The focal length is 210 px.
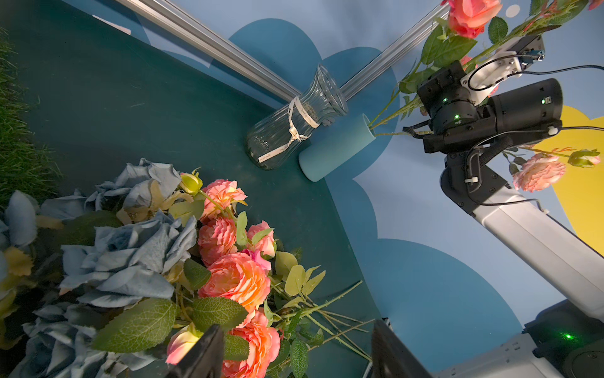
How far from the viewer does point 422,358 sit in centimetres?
65.7

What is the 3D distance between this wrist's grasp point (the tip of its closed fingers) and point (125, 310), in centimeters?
12.0

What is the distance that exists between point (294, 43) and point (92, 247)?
0.53 meters

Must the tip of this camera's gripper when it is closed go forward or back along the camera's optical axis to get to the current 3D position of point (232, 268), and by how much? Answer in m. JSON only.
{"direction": "forward", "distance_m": 0.126}

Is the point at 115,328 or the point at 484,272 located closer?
the point at 115,328

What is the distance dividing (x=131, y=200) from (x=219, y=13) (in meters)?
0.36

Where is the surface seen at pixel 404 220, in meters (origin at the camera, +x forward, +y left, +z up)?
(0.665, -0.335, -0.049)

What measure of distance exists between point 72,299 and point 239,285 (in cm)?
11.8

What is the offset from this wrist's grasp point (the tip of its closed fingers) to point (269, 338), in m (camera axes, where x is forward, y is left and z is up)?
(0.138, 0.031, -0.087)

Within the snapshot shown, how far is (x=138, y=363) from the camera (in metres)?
0.16

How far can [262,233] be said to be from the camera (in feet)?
1.09

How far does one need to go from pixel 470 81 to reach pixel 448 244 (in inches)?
17.21

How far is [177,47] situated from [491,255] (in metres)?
0.85

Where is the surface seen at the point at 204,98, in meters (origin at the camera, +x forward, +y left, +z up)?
(0.415, 0.184, 0.194)

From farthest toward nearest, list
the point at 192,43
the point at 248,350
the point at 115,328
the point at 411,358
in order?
the point at 192,43 > the point at 248,350 > the point at 115,328 > the point at 411,358

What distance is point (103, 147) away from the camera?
254 millimetres

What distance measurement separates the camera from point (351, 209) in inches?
29.37

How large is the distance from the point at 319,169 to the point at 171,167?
424 mm

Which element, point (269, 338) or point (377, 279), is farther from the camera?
point (377, 279)

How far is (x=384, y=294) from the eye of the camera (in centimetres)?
70.5

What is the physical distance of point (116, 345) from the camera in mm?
138

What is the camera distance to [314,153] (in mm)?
594

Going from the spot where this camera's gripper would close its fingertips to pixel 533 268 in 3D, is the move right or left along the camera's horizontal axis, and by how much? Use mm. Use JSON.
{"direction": "right", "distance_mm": 314}

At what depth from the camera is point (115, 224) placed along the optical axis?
0.587 ft

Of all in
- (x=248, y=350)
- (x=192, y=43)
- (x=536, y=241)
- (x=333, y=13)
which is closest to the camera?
(x=248, y=350)

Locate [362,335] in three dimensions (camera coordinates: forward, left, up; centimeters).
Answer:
(55.0, -16.7, -31.8)

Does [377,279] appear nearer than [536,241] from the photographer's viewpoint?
No
